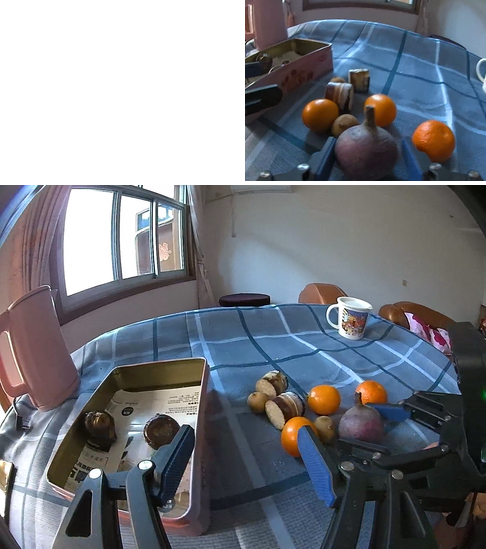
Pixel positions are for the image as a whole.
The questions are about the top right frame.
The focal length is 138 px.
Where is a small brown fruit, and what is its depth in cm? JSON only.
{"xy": [344, 124], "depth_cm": 13.0}
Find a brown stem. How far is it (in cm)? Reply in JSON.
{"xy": [369, 118], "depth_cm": 10.0}
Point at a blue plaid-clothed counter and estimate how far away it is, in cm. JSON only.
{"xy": [418, 76], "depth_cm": 26.6}
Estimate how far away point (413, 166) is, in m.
0.082
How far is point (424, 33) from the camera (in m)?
2.018
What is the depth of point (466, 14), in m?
1.466
